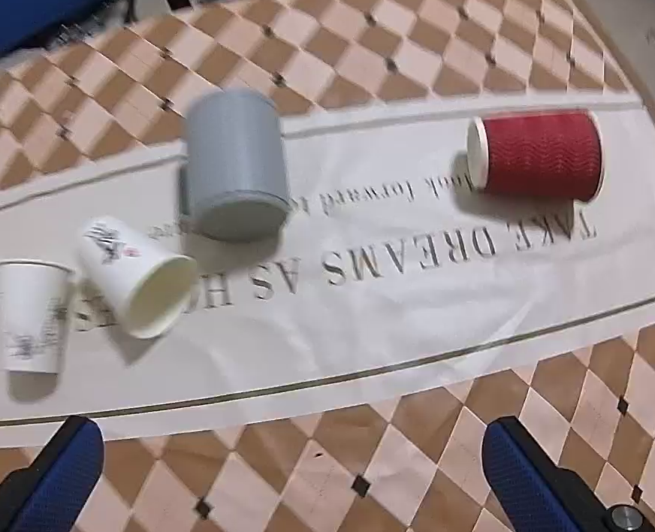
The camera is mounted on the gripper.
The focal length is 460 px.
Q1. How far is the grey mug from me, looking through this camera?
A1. approximately 29.6 cm

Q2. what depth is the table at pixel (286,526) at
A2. approximately 27.1 cm

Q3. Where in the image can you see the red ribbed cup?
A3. (538,153)

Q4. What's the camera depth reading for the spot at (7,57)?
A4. approximately 82.2 cm

